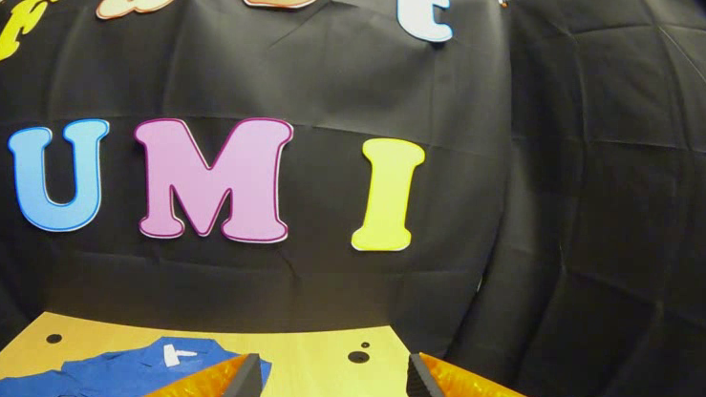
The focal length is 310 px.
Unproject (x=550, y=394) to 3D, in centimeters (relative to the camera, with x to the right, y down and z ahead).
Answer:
(60.5, 61.9, 55.7)

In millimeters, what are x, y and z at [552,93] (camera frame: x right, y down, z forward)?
(626, -390, 742)

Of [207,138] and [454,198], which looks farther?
[454,198]

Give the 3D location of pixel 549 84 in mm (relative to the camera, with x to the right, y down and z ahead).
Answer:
(627, -426, 748)

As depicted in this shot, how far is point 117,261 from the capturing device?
0.582 m

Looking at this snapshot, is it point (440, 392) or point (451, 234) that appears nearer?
point (440, 392)

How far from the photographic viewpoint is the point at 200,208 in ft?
2.025

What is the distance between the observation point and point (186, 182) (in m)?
0.597

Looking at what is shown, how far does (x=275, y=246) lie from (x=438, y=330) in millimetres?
655

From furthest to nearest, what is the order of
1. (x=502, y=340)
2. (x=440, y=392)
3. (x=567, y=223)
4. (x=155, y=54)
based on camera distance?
(x=502, y=340) → (x=567, y=223) → (x=155, y=54) → (x=440, y=392)

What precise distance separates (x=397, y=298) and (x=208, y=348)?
0.551 meters

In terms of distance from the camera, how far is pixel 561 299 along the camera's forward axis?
65.4 cm

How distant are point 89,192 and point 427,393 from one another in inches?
31.02

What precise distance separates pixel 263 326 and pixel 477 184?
767 mm

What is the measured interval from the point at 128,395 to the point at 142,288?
341mm

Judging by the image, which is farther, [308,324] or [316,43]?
[308,324]

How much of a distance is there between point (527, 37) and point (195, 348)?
1.497 meters

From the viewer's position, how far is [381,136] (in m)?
0.726

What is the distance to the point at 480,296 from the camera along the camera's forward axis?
0.885 meters

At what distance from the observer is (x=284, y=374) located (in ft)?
1.865

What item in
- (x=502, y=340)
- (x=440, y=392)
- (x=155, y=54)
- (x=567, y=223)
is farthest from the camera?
(x=502, y=340)

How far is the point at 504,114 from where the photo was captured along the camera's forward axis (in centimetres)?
85.0

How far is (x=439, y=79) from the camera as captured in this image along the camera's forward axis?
759mm
